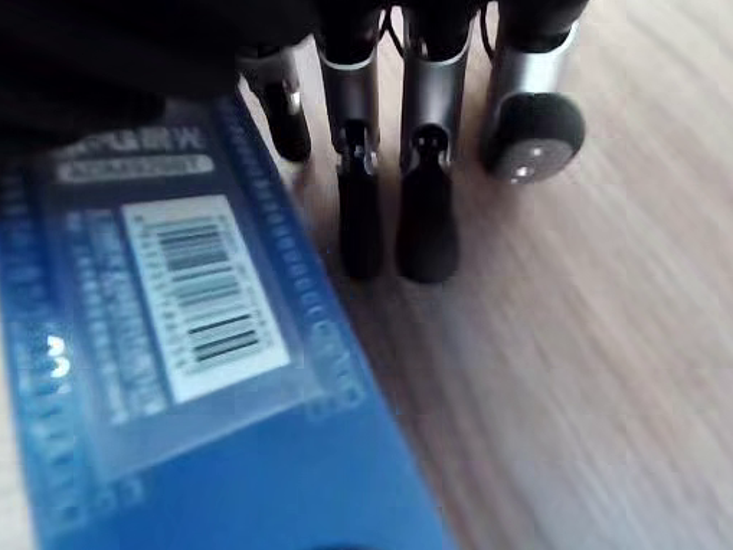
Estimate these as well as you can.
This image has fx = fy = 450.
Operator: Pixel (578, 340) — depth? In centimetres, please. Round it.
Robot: Its depth is about 16 centimetres.
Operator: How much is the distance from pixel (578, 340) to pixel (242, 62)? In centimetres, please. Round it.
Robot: Somewhere around 15 centimetres.
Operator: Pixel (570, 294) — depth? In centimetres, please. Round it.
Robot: Looks like 16 centimetres.
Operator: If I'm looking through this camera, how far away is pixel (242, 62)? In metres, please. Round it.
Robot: Estimated at 0.15 metres.
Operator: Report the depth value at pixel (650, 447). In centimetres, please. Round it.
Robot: 15 centimetres from the camera.
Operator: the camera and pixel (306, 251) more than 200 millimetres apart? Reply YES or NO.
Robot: NO
